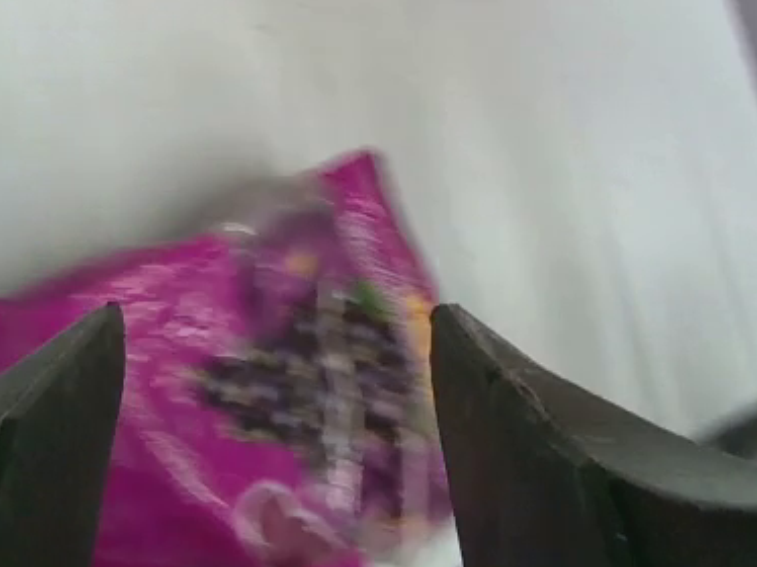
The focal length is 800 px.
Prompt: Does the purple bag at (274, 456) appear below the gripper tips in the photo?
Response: Yes.

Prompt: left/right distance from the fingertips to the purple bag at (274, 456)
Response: Left: 0.3 cm.

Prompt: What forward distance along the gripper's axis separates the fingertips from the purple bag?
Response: 0.9 cm.

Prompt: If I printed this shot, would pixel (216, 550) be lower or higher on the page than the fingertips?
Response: Lower.

